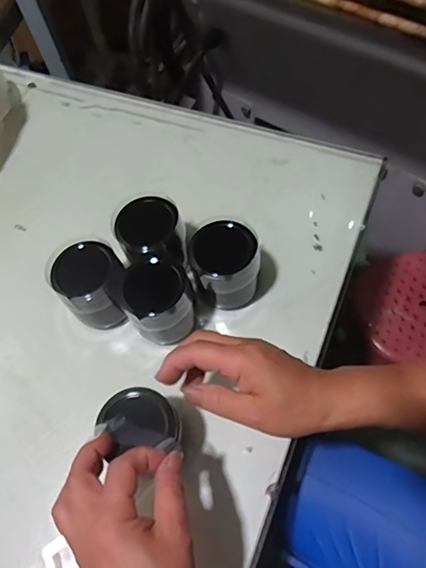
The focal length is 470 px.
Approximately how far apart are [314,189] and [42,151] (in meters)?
0.35

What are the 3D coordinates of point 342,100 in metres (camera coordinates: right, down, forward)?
(0.209, -0.297, 0.767)

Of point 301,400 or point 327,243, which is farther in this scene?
point 327,243

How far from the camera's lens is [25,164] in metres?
0.61

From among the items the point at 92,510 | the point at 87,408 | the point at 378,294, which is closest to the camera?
the point at 92,510

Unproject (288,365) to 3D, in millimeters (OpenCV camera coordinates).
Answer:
(52, 57, 329)

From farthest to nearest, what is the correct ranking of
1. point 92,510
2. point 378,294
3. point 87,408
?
point 378,294 → point 87,408 → point 92,510

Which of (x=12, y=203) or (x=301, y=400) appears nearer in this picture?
(x=301, y=400)

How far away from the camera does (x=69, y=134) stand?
61.8 centimetres

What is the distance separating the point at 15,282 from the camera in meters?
0.53

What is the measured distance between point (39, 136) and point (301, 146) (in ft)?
1.11

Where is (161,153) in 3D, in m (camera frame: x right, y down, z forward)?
(-0.063, -0.159, 0.580)

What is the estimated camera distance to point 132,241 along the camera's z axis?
0.47 m

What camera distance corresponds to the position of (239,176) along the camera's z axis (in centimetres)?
55.4

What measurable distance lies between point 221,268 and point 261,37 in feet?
1.66

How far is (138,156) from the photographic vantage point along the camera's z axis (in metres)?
0.58

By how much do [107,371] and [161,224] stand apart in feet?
0.52

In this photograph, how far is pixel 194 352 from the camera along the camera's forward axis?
33.3 centimetres

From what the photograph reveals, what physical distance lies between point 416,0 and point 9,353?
0.52m

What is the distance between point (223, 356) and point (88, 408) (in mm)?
203

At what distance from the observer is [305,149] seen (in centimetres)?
55.8

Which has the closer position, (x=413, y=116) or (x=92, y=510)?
(x=92, y=510)

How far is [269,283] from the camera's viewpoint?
1.616 ft
